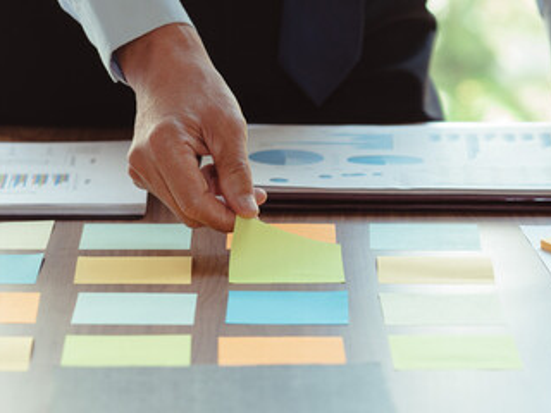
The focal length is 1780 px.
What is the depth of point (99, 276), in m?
1.157
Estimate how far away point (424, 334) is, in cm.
107.1
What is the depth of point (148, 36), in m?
1.296
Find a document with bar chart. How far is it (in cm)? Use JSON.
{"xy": [434, 164], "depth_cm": 135.9}
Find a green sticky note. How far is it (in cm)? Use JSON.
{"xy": [455, 353], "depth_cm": 104.6}
